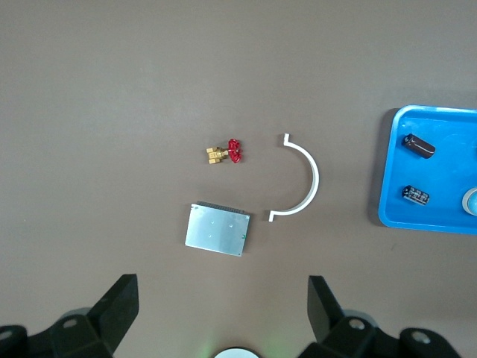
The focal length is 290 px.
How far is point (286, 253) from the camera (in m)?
0.685
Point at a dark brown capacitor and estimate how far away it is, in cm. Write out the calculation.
Pixel: (411, 142)
Edge pixels: (404, 137), (432, 154)
Apparent size = sqrt((432 - 404)^2 + (154 - 137)^2) = 33 px
Actual size: about 6.7 cm
Depth = focal length * actual size / apparent size = 290 * 6.7 / 33 = 58.9 cm
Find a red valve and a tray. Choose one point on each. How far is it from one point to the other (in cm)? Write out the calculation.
Red valve: pixel (234, 145), depth: about 61.1 cm
Tray: pixel (444, 175), depth: about 64.2 cm
Offset in the image plane: about 47.4 cm
Depth offset = 64.2 - 61.1 = 3.1 cm
Straight-line distance = sqrt(offset in the image plane^2 + depth offset^2) = sqrt(47.4^2 + 3.1^2) = 47.5 cm
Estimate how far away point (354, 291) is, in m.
0.694
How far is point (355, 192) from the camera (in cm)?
65.6
